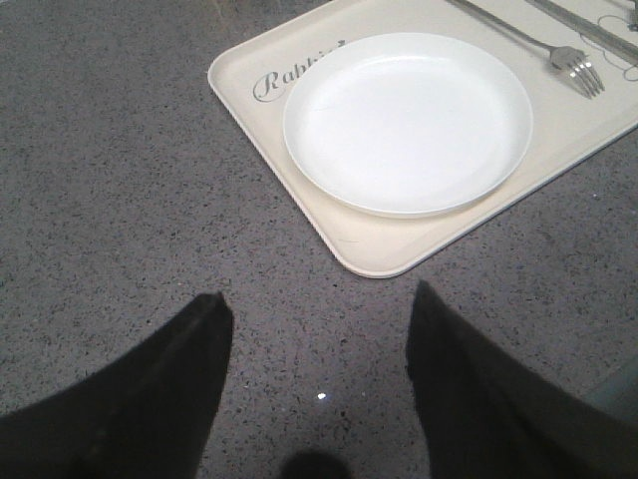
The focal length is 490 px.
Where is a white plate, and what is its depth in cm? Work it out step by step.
Location: (406, 125)
Endpoints: (283, 125), (531, 125)
Size in the image = 531 - 283 = 248 px
Real size ≈ 18.2 cm
Depth = focal length × real size / size in the image = 490 × 18.2 / 248 = 36.0 cm
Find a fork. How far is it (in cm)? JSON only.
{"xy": [568, 59], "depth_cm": 40.2}
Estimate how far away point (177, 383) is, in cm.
9.0
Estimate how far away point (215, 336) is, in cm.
11.2
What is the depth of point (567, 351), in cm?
28.1
